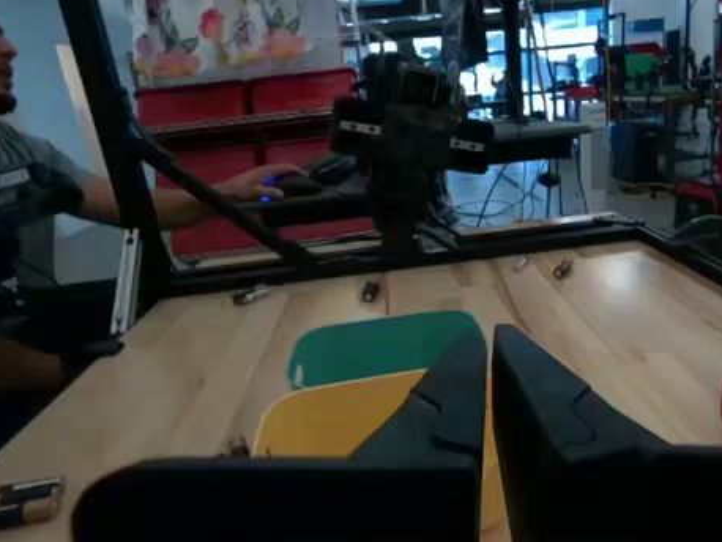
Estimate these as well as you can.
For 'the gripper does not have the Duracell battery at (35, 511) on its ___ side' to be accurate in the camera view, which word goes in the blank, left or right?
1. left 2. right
2.
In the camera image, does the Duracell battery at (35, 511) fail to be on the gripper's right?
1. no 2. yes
2.
